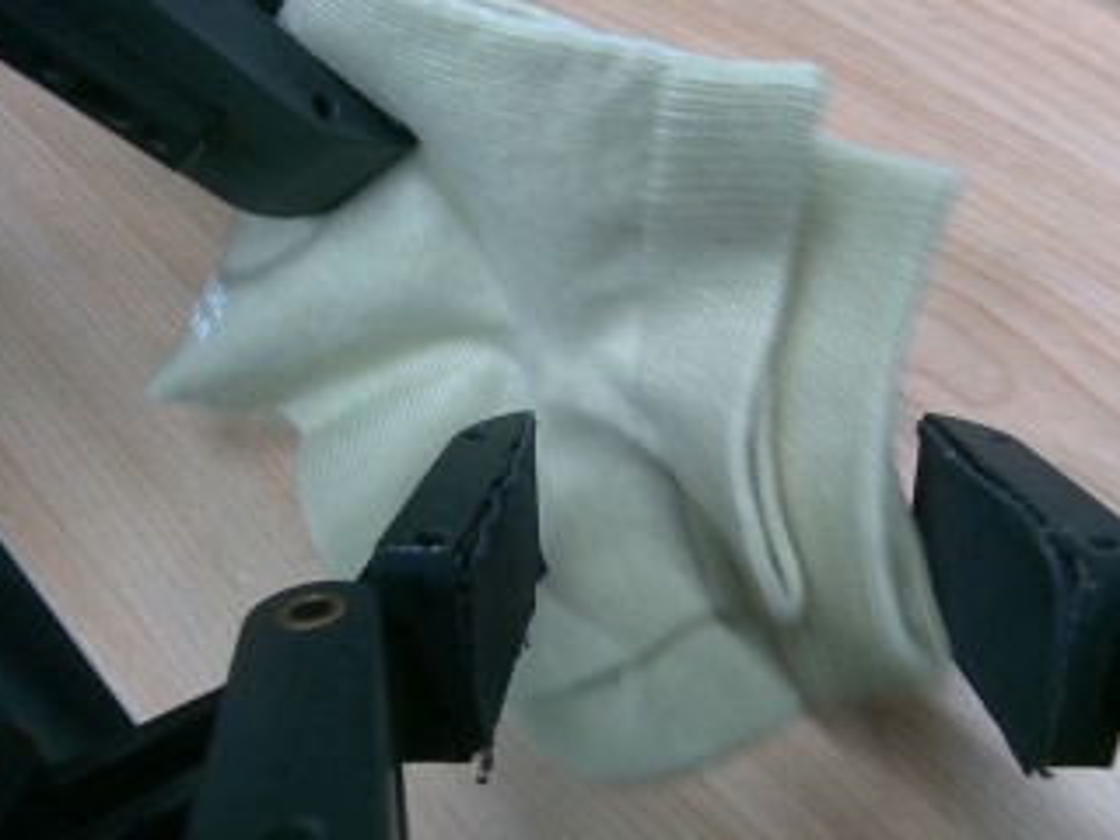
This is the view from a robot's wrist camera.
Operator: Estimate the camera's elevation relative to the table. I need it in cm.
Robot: 12.0cm
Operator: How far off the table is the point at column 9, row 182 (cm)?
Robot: 0.0cm
